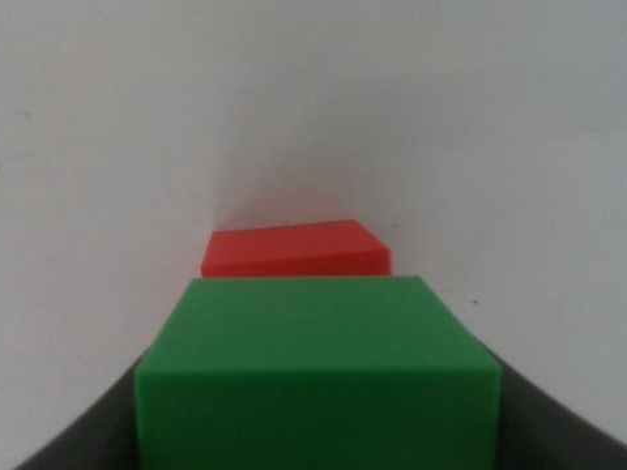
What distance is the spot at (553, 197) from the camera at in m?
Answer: around 0.201 m
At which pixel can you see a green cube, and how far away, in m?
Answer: (316, 372), 0.088 m
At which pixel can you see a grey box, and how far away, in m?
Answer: not in this picture
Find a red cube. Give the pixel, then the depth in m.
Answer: (294, 248), 0.166 m
